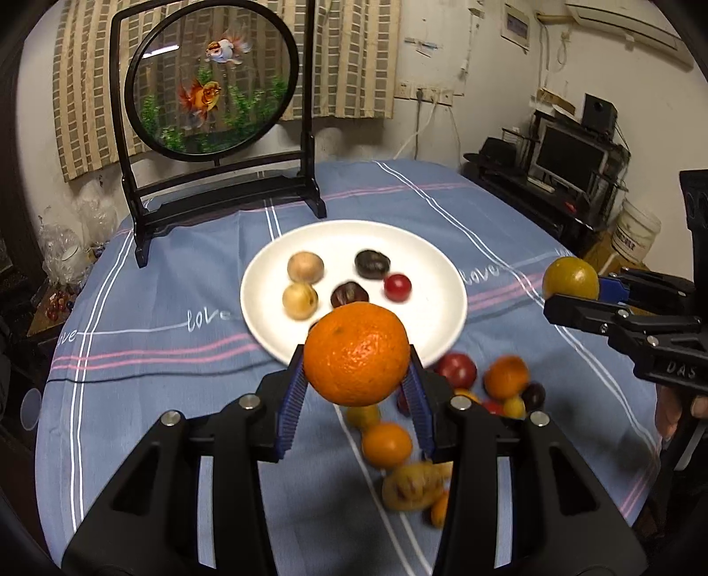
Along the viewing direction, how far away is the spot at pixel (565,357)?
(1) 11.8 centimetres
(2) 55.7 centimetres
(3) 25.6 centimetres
(3) 25.6 centimetres
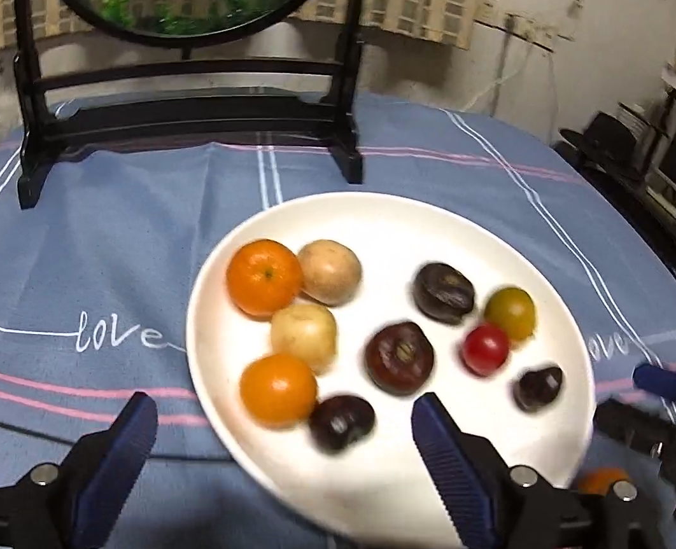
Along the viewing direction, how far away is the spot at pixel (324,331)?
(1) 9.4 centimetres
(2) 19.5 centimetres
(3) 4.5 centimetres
(2) 19.5 centimetres
